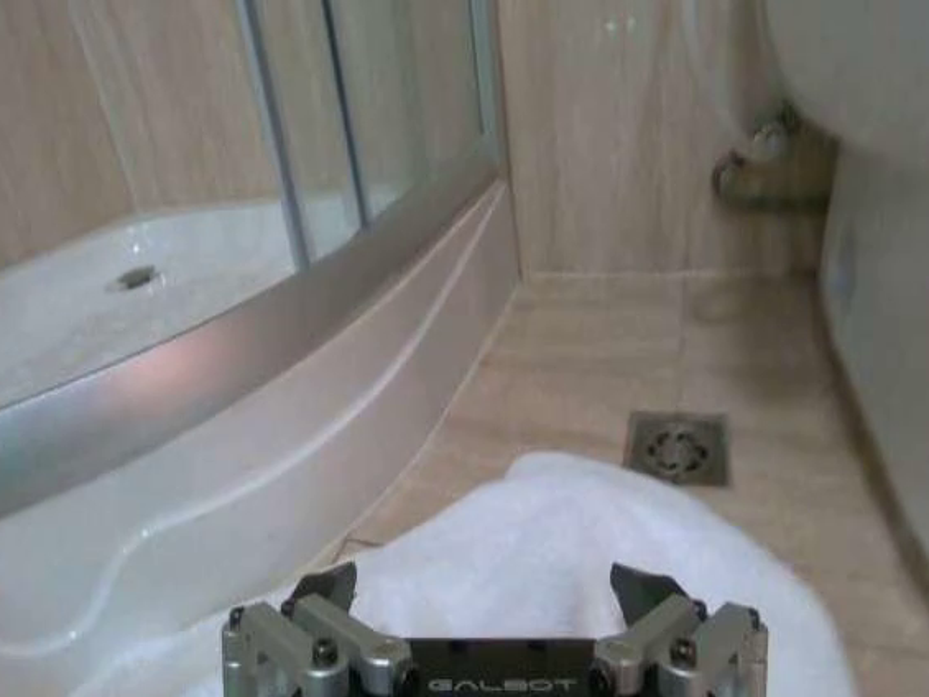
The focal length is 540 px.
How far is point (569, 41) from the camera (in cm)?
79.5
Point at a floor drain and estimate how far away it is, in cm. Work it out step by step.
Location: (678, 446)
Edge pixels: (626, 446), (727, 450)
Span in pixels = √((727 − 626)² + (450 − 446)²) = 101 px
Physical span ≈ 10.5 cm
Distance = focal length × physical span / span in pixels = 540 × 10.5 / 101 = 56.1 cm
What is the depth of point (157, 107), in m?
1.097
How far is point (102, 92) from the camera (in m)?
1.132
